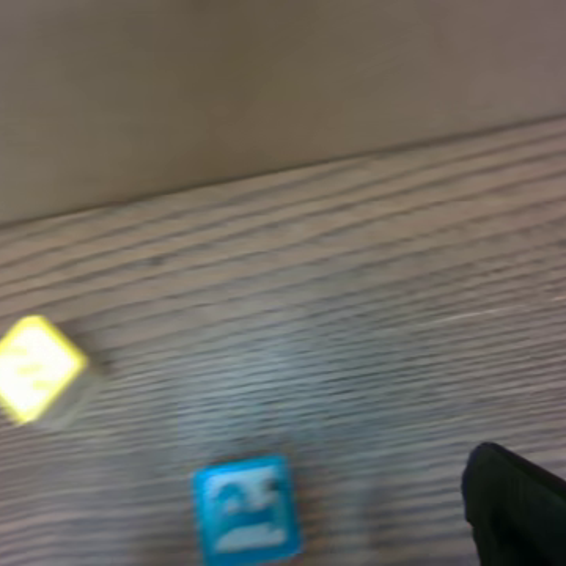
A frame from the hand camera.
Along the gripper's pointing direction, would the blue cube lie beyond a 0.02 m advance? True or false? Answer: true
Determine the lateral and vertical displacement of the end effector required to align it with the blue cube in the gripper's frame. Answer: 0.007 m right and 0.057 m down, roughly.
